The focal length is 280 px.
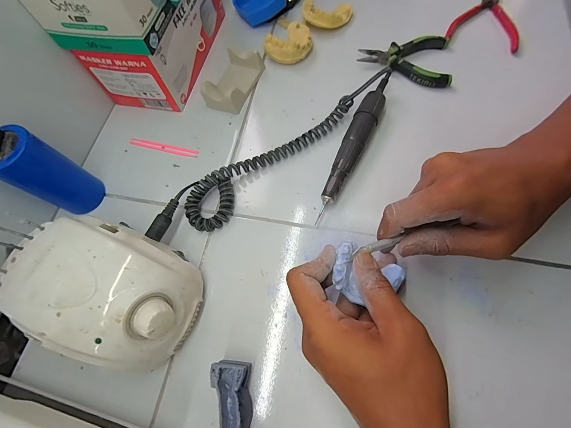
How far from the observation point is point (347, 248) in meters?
0.232

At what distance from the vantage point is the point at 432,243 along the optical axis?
0.221 metres

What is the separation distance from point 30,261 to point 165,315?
0.378ft

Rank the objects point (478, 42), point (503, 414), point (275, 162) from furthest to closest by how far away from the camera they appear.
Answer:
point (478, 42)
point (275, 162)
point (503, 414)

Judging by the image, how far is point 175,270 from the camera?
0.245 m

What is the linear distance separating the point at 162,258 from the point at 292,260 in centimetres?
12.3

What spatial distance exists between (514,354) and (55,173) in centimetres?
45.9

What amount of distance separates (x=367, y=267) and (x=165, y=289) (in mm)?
169

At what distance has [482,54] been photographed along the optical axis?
35.6cm

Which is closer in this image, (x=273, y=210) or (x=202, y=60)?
(x=273, y=210)

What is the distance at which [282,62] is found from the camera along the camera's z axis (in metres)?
0.372

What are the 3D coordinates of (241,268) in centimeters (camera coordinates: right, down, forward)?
(-4.6, 5.6, 28.6)

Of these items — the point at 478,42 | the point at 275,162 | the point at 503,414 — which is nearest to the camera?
the point at 503,414

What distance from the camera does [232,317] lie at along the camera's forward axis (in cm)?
27.1

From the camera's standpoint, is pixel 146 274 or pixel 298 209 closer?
pixel 146 274

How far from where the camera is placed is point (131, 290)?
21.6cm

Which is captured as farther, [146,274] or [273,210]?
[273,210]

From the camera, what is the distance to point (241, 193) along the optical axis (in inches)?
12.59

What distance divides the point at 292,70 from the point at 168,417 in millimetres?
414

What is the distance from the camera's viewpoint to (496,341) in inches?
9.49

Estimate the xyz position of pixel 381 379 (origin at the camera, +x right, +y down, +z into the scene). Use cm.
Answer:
(5.7, 10.0, 16.6)

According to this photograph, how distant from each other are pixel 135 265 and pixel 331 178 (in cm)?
20.1

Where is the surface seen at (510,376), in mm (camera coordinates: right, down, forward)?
(188, 136, 231)
